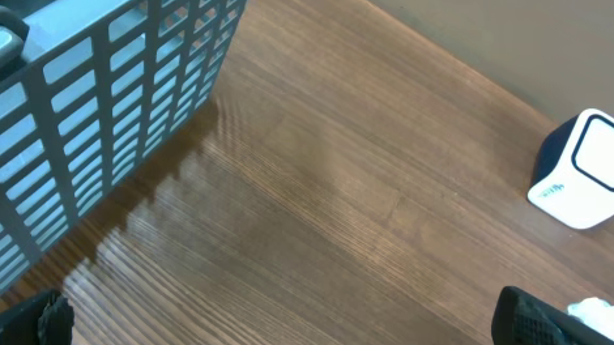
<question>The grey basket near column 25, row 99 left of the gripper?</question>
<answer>Yes</answer>
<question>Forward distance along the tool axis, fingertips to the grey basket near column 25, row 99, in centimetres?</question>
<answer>9.8 centimetres along the approach axis.</answer>
